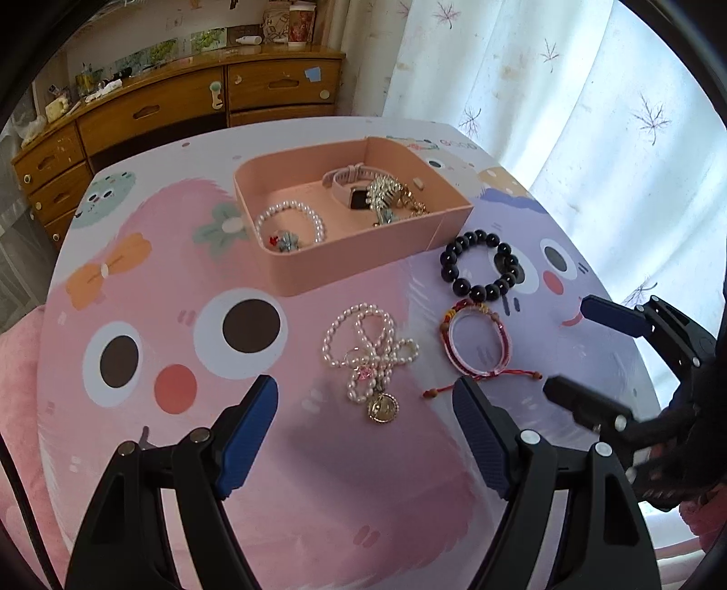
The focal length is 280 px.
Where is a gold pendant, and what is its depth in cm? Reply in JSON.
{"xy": [382, 406], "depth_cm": 16.6}
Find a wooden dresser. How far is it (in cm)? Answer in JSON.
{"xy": [218, 89], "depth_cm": 51.8}
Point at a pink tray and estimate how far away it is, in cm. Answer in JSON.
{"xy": [354, 246], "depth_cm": 18.6}
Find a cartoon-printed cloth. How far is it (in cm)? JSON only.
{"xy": [344, 500], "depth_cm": 13.4}
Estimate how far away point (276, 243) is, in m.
0.212
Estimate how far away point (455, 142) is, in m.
0.413
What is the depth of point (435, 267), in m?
0.238
